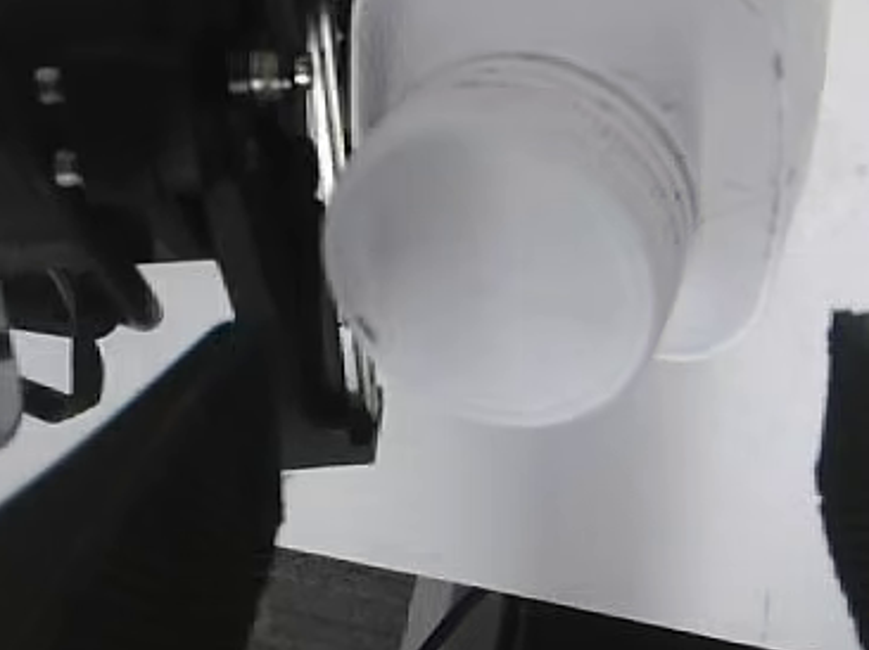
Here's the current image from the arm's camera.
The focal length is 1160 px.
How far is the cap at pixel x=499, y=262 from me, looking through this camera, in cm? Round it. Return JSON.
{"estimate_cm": 12}
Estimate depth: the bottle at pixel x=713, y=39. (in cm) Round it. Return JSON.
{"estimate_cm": 13}
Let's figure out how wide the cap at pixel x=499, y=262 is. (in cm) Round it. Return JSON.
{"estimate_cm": 4}
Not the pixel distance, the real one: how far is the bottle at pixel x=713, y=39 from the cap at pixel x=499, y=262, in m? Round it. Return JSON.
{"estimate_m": 0.04}
